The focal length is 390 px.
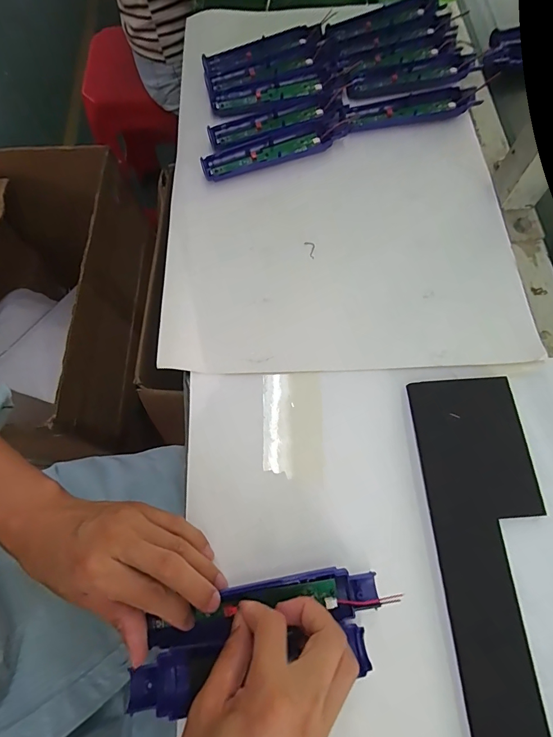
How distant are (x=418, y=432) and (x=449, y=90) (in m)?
0.457

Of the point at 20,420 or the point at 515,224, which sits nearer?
the point at 515,224

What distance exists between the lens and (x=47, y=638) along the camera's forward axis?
0.334 metres

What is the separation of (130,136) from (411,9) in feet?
2.433

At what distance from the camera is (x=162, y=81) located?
33.19 inches

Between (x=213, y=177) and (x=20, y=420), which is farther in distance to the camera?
(x=20, y=420)

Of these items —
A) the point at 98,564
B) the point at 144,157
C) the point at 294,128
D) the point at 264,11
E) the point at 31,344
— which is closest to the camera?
the point at 98,564

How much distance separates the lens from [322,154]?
0.461 m

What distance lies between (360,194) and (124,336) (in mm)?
568

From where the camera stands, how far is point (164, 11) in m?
0.773

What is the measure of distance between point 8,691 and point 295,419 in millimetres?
308

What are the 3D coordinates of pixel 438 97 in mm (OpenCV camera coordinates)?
(209, -350, 499)

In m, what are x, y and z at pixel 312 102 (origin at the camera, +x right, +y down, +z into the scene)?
(0.046, -0.336, 0.487)

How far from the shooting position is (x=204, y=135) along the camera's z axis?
470 millimetres

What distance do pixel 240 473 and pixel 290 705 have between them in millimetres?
173

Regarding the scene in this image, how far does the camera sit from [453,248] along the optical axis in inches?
16.39

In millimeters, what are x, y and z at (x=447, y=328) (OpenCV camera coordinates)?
(170, -39, 385)

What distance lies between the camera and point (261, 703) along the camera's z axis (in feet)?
0.687

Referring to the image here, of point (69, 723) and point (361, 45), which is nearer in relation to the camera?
point (69, 723)

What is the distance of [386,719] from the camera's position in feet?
0.915

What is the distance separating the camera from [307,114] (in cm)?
48.0

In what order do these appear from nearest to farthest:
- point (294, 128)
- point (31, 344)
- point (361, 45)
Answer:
point (294, 128), point (361, 45), point (31, 344)

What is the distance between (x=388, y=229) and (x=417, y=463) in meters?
0.252
